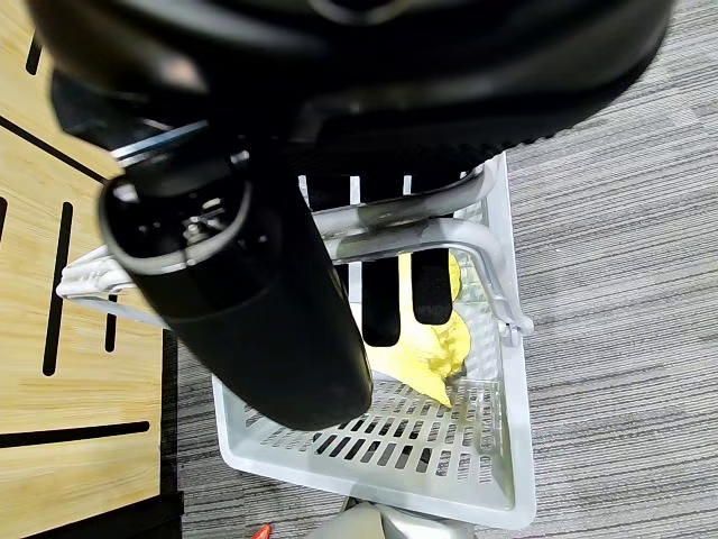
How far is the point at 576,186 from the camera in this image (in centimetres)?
63.2

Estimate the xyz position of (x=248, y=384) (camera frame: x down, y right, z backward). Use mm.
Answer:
(22, -23, -71)

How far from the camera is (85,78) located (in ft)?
0.149

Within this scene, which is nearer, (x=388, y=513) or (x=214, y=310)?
(x=214, y=310)

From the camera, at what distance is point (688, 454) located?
469 millimetres

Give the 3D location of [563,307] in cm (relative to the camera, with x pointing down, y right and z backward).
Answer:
(4.5, 34.9, -57.2)

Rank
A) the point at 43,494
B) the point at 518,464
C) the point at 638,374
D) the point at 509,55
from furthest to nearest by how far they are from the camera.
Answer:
the point at 638,374 > the point at 43,494 > the point at 518,464 > the point at 509,55

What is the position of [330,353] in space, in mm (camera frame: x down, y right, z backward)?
(15, -6, -71)

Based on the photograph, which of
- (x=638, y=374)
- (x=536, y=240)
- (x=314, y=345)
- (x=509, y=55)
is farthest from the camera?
(x=536, y=240)

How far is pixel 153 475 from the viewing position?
1.825ft

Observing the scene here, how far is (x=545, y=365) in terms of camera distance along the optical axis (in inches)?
21.74

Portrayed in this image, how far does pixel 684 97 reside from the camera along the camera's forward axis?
630 mm

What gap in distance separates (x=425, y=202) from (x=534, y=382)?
0.562m

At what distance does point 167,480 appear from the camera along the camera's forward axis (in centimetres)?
58.7

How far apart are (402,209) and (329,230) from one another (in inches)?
0.88

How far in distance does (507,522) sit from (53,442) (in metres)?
0.542

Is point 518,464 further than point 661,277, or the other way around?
point 661,277

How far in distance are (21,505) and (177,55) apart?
1.899 feet

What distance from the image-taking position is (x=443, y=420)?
340 millimetres

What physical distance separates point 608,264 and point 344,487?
0.565m

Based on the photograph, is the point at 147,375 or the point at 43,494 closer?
the point at 43,494

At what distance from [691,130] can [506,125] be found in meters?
0.847

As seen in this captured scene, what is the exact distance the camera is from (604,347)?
0.539 m
